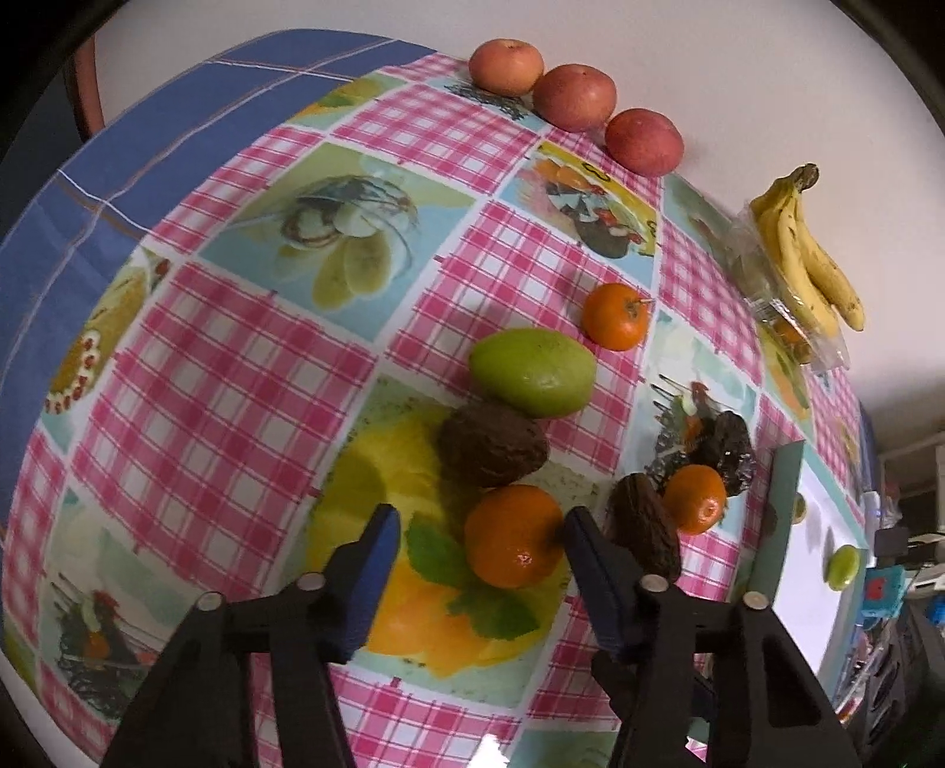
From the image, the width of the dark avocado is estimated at four centimetres.
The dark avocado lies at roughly twelve centimetres from the camera.
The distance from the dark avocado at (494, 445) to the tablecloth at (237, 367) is eleven centimetres.
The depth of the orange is eleven centimetres.
